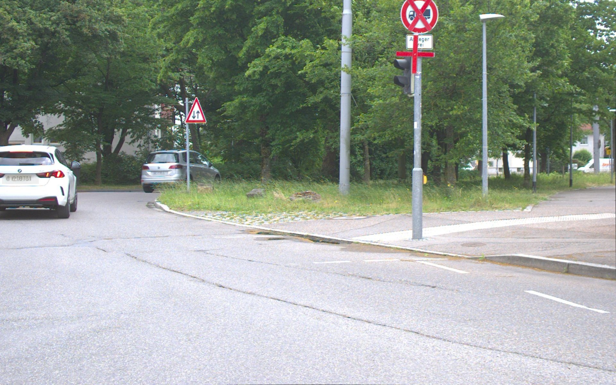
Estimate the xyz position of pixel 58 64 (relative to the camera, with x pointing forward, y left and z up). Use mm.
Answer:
(43980, 9903, 4933)

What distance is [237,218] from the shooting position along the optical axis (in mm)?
22495

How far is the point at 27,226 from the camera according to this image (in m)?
20.0

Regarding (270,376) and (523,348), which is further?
(523,348)

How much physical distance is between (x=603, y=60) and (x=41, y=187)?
28.9m

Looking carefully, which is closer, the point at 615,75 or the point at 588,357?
the point at 588,357

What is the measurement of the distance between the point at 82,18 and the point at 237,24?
11.1m

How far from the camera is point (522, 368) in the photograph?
24.5 ft

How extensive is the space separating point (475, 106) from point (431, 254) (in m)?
9.87

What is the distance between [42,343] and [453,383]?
323 centimetres

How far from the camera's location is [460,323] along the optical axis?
9.46 metres

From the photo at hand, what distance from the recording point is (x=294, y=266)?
13.9 m

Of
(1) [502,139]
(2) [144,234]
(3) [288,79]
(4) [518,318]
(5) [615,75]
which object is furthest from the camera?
(5) [615,75]

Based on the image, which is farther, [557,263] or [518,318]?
[557,263]

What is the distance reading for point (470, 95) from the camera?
25546mm

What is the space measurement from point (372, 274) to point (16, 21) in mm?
29004

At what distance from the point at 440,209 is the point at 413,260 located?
7.79m

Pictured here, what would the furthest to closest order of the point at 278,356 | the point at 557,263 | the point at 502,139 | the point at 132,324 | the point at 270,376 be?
the point at 502,139
the point at 557,263
the point at 132,324
the point at 278,356
the point at 270,376

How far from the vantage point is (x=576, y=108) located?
172 feet

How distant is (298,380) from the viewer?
702cm

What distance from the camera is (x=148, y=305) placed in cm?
1027

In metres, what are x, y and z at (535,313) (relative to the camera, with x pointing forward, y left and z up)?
(10.14, -2.12, -1.15)

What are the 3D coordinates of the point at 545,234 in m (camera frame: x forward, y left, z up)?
(16.87, -3.68, -0.70)
